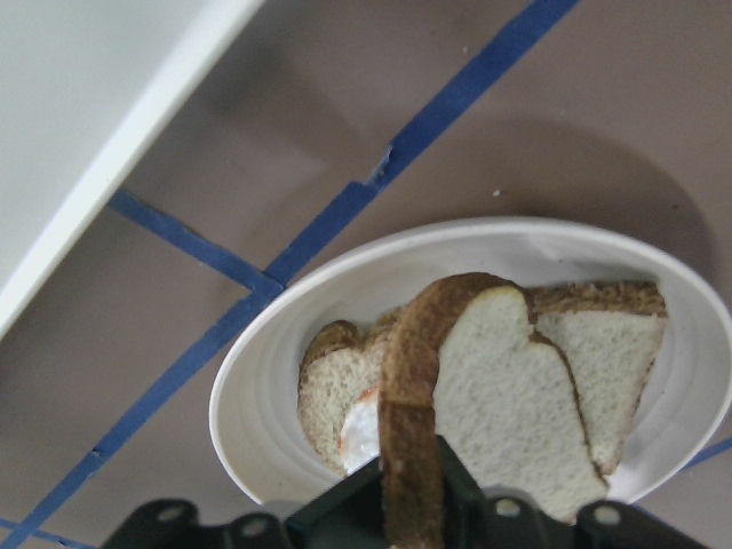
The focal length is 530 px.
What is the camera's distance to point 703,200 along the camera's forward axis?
176mm

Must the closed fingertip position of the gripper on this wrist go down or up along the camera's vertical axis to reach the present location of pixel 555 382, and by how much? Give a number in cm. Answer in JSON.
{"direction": "up", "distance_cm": 2.1}

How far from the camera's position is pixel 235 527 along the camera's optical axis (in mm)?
105

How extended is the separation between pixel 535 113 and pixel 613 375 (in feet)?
0.339

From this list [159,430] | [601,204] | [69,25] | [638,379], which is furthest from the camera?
[159,430]

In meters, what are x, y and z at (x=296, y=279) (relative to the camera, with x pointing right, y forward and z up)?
(-0.026, 0.192, -0.002)

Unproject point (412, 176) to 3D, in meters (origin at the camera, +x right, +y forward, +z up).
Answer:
(0.014, 0.167, 0.031)

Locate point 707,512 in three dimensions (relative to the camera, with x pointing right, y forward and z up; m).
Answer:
(0.201, 0.313, -0.142)

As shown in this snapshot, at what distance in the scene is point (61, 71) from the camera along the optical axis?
0.466 feet

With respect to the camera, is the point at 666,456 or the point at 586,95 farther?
the point at 666,456

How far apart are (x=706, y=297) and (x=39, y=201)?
0.215 metres

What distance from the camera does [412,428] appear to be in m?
0.126

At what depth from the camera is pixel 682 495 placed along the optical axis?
0.299 m

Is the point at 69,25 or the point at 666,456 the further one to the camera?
the point at 666,456

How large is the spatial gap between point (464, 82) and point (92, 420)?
8.38 inches

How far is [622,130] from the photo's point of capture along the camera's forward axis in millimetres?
160

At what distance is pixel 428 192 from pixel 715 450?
22.1cm

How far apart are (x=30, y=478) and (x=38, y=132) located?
0.200 metres

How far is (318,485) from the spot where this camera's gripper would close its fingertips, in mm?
108

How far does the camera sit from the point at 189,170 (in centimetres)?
16.4

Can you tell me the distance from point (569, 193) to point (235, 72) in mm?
109

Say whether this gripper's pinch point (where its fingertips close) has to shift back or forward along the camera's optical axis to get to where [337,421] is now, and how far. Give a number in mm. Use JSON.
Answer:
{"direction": "forward", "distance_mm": 58}

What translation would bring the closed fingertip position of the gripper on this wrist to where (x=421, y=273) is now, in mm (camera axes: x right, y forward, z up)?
(7, 27, 58)

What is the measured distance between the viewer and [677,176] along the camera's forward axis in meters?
0.170

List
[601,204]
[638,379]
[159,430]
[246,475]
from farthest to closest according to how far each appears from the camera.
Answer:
[159,430], [246,475], [638,379], [601,204]

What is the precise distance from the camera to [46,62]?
140mm

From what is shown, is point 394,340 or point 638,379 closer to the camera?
point 394,340
